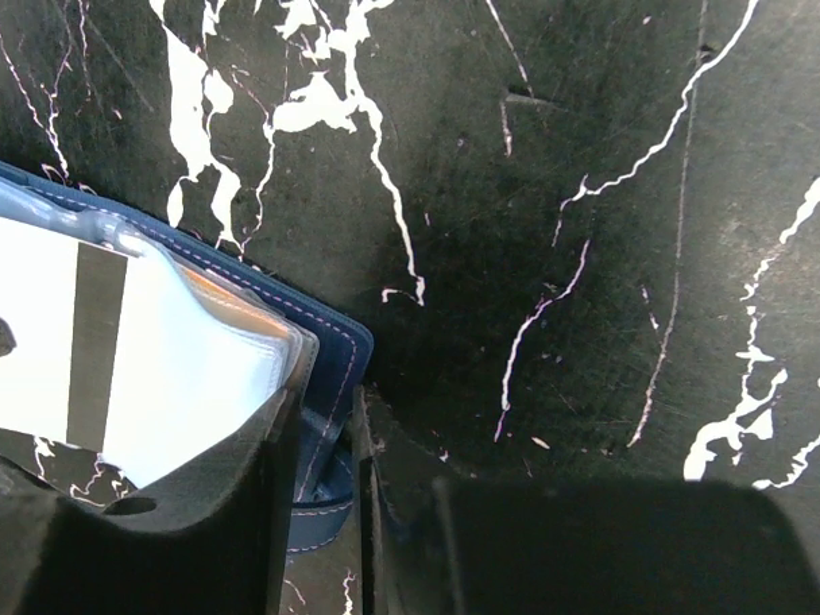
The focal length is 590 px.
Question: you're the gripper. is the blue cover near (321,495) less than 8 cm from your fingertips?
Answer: Yes.

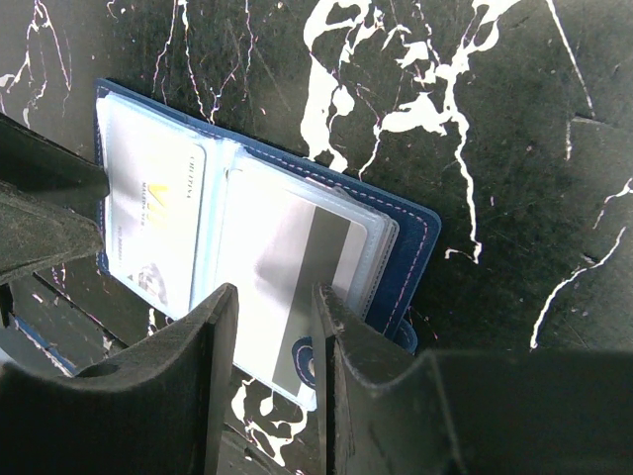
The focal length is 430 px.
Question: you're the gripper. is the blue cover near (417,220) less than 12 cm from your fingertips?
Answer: Yes.

